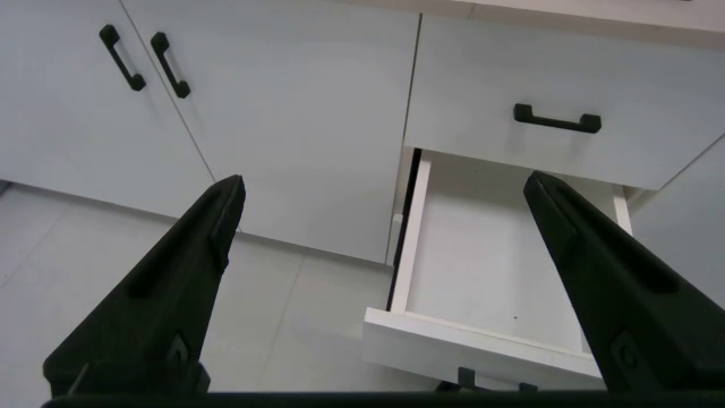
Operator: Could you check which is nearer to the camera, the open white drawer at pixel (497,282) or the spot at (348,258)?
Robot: The open white drawer at pixel (497,282).
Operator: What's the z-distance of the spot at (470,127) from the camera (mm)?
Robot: 525mm.
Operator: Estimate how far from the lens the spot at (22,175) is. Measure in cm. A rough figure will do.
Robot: 100cm.
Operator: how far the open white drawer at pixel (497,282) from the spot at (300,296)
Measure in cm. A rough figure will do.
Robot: 53cm.
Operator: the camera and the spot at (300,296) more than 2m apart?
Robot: No.
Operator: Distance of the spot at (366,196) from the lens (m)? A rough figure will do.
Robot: 0.72m.
